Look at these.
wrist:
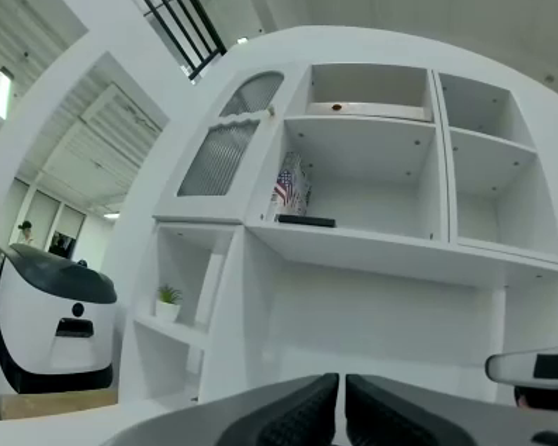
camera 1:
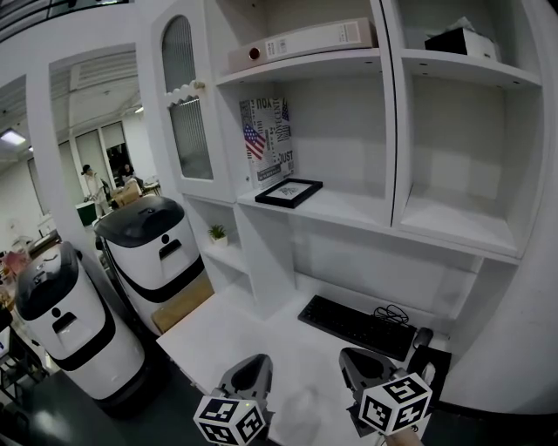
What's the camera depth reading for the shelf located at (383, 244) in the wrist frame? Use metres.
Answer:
0.356
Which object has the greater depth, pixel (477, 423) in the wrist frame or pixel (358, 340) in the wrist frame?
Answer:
pixel (358, 340) in the wrist frame
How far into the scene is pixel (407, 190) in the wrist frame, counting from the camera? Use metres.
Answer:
0.609
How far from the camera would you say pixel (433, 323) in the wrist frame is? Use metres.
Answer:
0.439
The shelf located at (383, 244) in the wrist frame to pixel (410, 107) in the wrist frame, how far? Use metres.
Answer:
0.388
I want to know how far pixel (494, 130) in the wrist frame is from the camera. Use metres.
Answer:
0.525
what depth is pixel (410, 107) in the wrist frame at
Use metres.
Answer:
0.463
